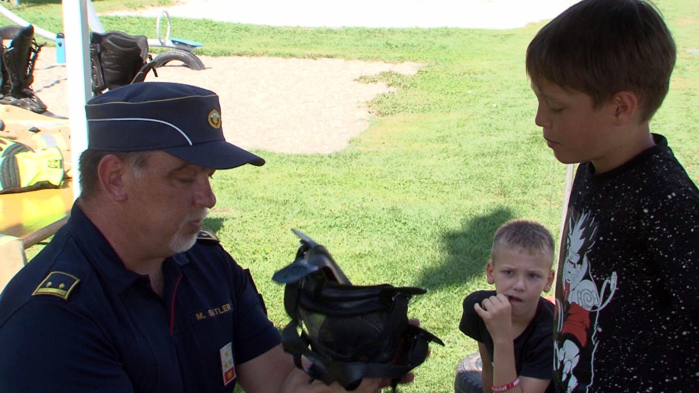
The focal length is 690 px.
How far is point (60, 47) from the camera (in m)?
5.62
